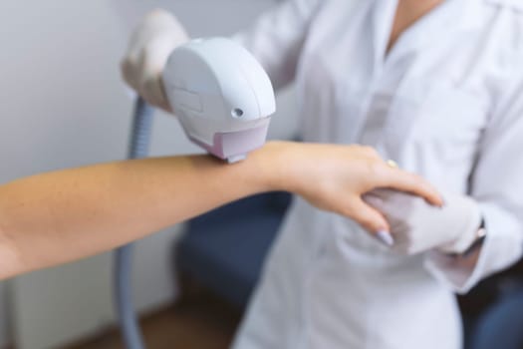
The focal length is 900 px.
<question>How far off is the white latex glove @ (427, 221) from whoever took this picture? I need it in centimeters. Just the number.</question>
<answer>98.3</answer>
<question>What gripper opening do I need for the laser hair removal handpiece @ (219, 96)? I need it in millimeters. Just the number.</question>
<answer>83</answer>
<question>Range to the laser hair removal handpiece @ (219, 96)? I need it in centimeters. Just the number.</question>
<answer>75.0</answer>
